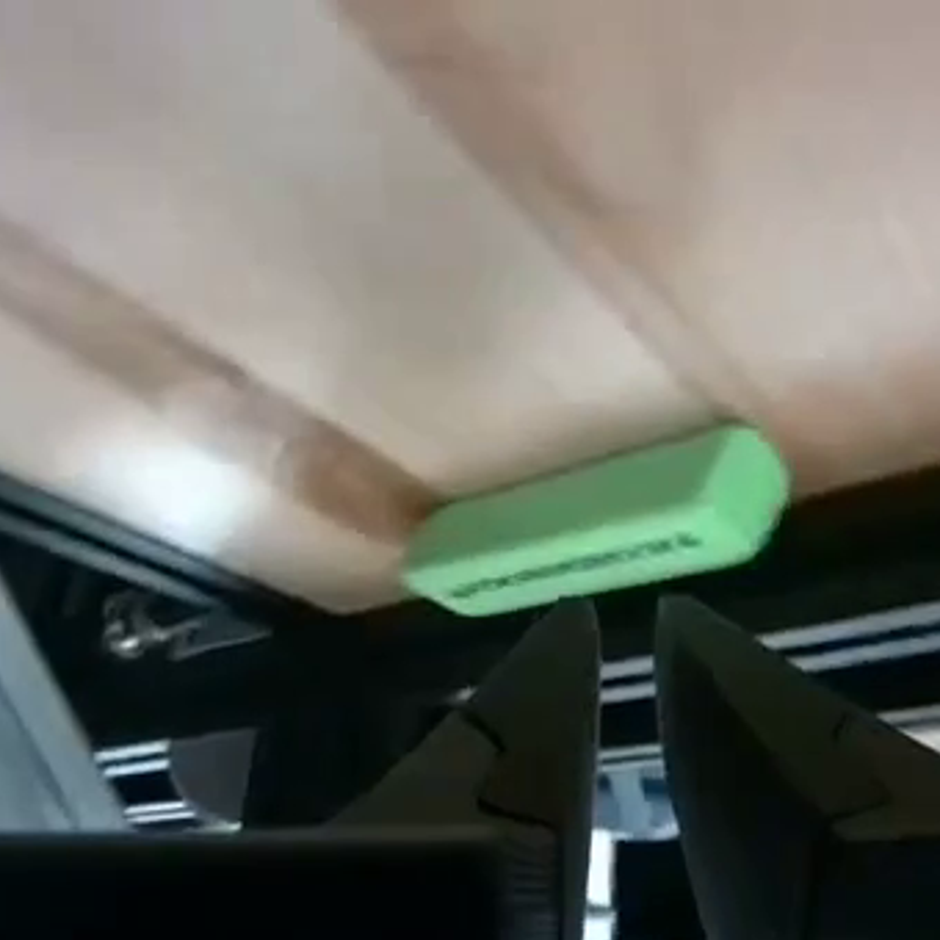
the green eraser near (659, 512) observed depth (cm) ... 12.2
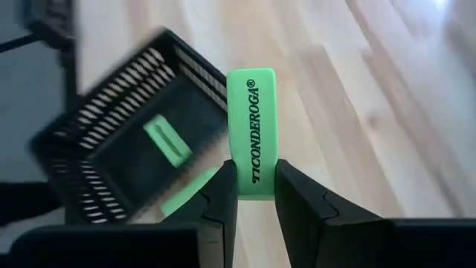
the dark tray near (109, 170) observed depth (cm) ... 23.8
